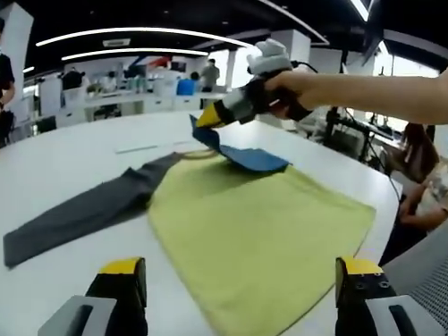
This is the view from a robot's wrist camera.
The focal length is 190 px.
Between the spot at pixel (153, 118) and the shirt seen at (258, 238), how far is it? About 86.1 cm apart.
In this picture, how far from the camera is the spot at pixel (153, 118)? 90.7 cm, roughly.
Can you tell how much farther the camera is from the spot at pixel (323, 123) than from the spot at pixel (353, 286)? Something like 212.0 cm.
